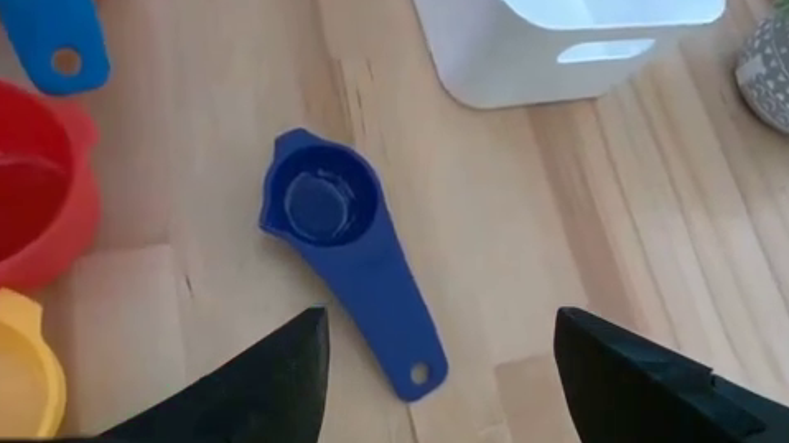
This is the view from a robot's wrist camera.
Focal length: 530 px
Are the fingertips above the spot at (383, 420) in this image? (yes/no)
Yes
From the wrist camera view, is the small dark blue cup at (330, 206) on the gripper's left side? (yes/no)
Yes
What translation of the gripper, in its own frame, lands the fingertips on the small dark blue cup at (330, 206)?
4.5 cm to the left; 2.3 cm down; 15.2 cm forward
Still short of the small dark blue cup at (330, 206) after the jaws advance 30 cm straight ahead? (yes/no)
No
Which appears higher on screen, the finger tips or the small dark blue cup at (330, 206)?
The small dark blue cup at (330, 206)
